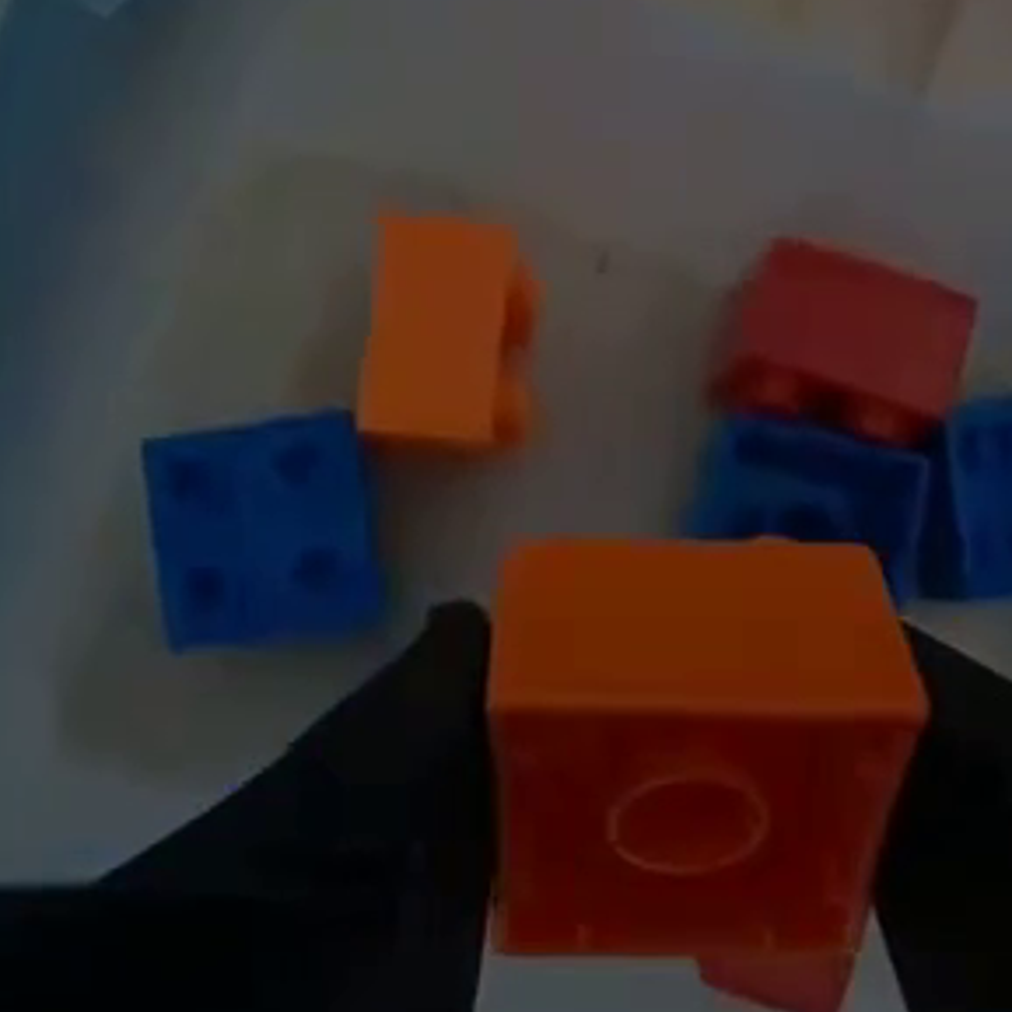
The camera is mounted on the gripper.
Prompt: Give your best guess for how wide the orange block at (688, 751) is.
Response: Around 0.03 m

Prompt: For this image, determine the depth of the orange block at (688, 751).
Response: Around 0.08 m

